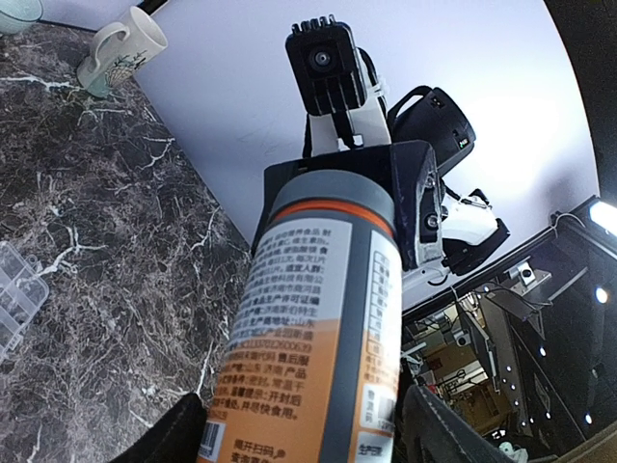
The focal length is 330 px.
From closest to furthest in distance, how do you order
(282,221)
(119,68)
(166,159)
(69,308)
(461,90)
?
(282,221), (69,308), (119,68), (166,159), (461,90)

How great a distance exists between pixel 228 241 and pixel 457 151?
0.485 m

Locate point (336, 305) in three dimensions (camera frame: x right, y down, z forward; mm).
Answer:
(9, 19, 84)

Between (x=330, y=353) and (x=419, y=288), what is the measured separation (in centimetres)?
80.2

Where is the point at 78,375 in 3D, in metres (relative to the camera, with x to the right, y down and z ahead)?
(-0.196, 0.127, 0.229)

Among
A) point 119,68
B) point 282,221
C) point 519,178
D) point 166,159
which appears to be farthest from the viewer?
point 519,178

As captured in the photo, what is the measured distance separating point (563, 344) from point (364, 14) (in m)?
4.980

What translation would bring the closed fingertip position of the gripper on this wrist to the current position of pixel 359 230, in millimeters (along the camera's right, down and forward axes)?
(15, -55, 7)

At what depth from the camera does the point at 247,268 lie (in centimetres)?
65.5

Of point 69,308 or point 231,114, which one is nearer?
point 69,308

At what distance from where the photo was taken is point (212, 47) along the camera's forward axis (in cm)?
63.8

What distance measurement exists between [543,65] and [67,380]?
1.022m

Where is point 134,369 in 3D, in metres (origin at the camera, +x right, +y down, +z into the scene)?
(-0.171, 0.141, 0.291)

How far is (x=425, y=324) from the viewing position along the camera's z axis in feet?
2.838

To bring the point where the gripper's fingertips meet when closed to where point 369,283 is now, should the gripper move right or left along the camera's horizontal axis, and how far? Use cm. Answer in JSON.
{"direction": "right", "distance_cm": 1.7}

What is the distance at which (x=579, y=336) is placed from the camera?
118.78 inches

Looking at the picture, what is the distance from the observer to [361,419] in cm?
6.9

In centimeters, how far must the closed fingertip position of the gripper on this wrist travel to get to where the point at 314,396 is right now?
2.8

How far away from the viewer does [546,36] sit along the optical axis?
0.551m

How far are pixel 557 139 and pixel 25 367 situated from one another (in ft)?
3.460

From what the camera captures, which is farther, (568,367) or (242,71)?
(568,367)

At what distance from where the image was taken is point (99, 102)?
44.3 centimetres

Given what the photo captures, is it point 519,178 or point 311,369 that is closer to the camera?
point 311,369

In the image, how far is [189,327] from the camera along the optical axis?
16.08 inches

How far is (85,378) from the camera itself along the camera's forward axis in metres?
0.234

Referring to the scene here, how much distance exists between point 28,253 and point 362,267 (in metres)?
0.308

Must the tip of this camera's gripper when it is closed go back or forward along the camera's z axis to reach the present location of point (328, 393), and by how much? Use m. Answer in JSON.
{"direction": "back", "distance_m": 0.022}
